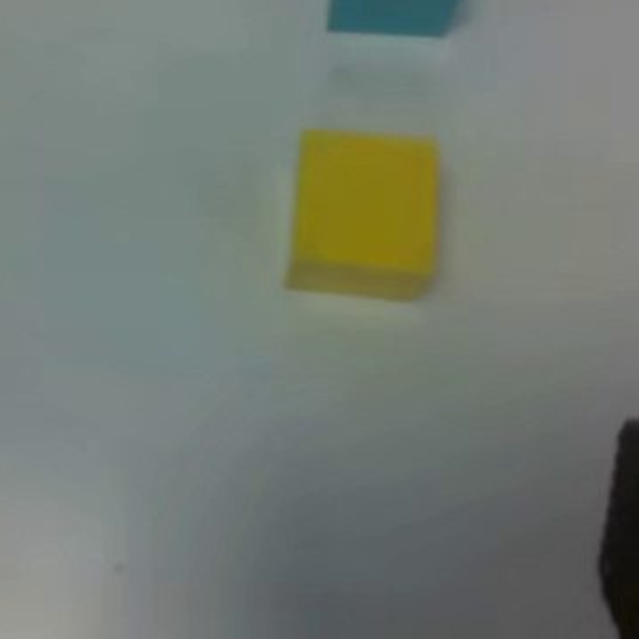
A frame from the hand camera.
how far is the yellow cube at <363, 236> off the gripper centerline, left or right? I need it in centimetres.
Right 5.9 cm.
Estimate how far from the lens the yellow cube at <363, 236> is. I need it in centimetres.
30.1 cm.
